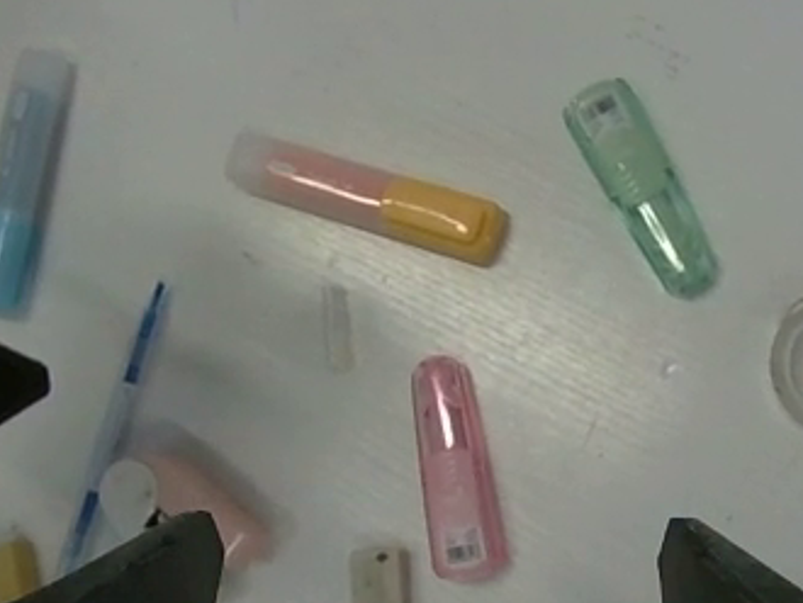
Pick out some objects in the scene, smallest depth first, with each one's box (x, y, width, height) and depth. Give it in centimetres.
green highlighter: [565, 80, 153, 219]; 35.1 cm
pink plastic object: [414, 355, 95, 226]; 35.4 cm
orange highlighter: [226, 131, 283, 136]; 36.4 cm
pink plastic object: [141, 452, 129, 119]; 37.8 cm
small clear plastic piece: [321, 282, 34, 90]; 38.5 cm
blue pen: [58, 282, 110, 294]; 40.9 cm

